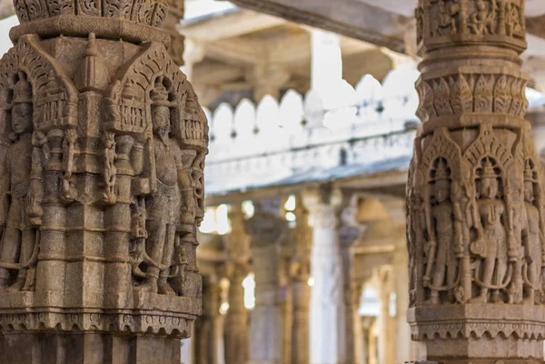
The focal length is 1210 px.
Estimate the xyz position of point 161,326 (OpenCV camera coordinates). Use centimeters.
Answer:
(-52, 67, 570)

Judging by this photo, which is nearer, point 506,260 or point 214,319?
point 506,260

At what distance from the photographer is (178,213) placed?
591 centimetres

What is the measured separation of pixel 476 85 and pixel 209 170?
16102 millimetres

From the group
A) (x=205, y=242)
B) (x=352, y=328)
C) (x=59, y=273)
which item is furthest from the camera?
(x=205, y=242)

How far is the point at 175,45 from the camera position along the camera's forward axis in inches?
405

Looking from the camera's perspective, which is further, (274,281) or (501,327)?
(274,281)

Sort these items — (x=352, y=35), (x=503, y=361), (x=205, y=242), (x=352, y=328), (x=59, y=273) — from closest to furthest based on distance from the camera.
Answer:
(x=59, y=273) < (x=503, y=361) < (x=352, y=35) < (x=352, y=328) < (x=205, y=242)

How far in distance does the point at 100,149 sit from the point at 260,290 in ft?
63.6

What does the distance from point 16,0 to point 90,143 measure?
1050mm

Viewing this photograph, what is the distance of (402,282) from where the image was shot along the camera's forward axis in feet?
84.7

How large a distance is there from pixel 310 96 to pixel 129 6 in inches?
645

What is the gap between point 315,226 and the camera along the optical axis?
22109mm

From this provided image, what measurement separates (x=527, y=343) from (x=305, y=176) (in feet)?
44.4

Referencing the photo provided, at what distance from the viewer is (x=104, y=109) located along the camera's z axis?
18.5 ft

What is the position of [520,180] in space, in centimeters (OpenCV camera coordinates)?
(179, -1, 874)

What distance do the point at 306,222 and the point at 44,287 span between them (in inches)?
712

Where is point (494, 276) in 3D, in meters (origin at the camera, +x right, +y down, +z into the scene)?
(1.59, 0.67, 8.70)

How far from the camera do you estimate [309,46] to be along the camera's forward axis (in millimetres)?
27359

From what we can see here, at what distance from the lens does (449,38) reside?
29.7ft

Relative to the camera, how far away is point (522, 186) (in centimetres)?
877

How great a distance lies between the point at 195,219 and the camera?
6.02m

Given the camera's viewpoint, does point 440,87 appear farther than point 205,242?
No
